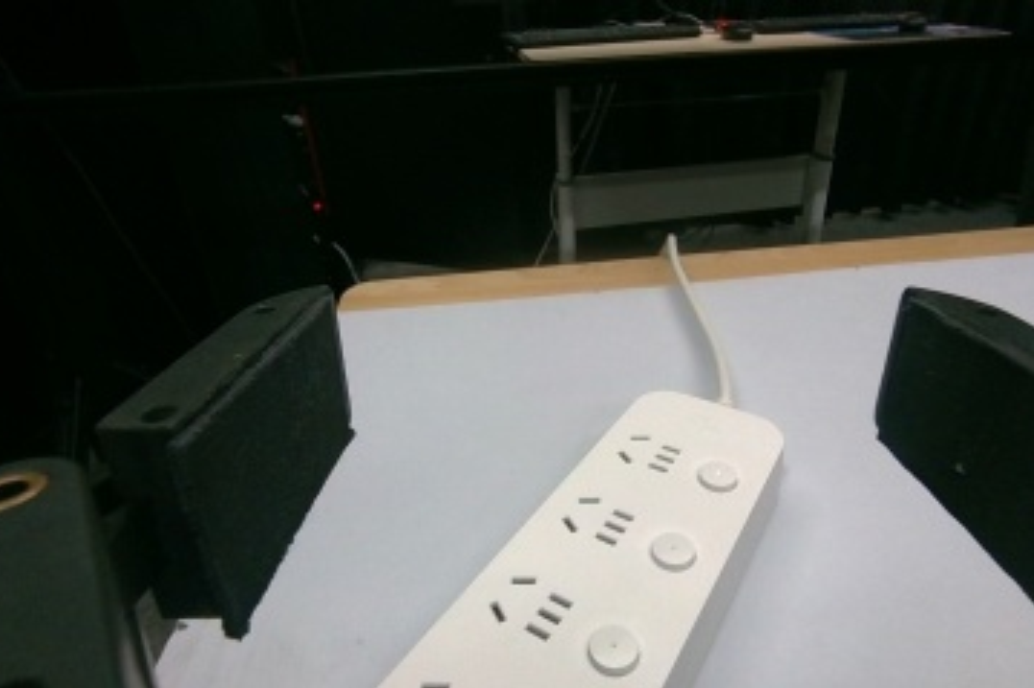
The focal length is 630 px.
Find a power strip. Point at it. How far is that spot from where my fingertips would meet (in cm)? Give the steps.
Where the fingertips would meet: at (623, 356), depth ≈ 11.2 cm
Power strip: at (606, 574), depth ≈ 20.3 cm
Forward = object depth - fingertip depth = 20.3 - 11.2 = 9.1 cm
Right of the fingertips ≈ 0.3 cm
Down from the fingertips ≈ 7.2 cm
Total distance = √(forward² + right² + down²) = √(9.1² + 0.3² + 7.2²) = 11.6 cm
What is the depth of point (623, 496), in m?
0.234
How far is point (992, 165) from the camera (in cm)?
268.1
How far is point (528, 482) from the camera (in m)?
0.289
